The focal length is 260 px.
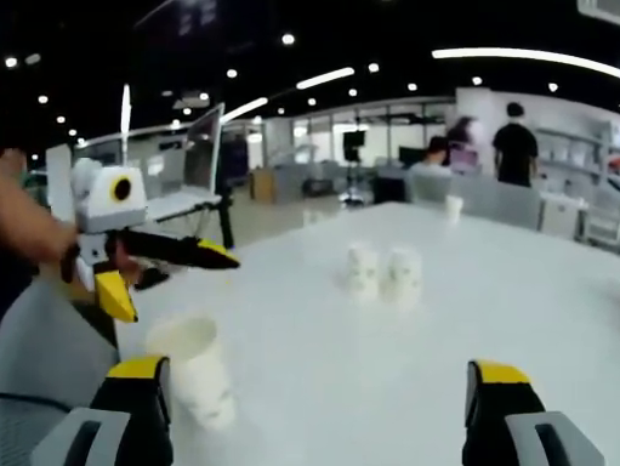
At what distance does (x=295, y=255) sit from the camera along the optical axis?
2.082 ft

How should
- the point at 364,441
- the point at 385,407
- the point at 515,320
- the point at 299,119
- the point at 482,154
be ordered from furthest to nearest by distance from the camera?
the point at 299,119 → the point at 482,154 → the point at 515,320 → the point at 385,407 → the point at 364,441

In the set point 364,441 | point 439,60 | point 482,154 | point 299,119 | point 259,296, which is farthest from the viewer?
point 299,119

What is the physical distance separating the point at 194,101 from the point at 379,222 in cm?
558.7

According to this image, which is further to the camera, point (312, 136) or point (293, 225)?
point (312, 136)

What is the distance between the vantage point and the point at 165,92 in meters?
3.964

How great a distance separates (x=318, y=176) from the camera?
5877mm

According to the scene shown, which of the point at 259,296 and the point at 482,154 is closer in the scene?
the point at 259,296

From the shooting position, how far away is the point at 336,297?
0.435m

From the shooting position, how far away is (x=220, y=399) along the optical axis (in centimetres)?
19.1

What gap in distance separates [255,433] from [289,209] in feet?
16.069

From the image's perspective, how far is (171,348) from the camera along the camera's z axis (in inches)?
7.72

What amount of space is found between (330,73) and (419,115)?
7.717 feet

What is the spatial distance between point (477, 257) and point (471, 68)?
4.724 meters

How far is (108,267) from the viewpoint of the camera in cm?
16.6

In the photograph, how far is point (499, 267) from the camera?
483 mm

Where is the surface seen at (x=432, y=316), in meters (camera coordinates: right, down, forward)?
(0.192, 0.128, 0.355)

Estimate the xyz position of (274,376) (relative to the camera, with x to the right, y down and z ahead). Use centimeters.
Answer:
(-4.2, 16.9, 26.7)

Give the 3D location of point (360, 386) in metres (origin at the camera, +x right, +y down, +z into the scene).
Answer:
(0.056, 0.169, 0.244)

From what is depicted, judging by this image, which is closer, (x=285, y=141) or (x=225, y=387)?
(x=225, y=387)

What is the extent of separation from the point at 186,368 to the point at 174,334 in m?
0.058

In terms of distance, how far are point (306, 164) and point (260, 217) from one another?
2.009m

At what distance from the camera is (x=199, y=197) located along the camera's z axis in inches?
25.65
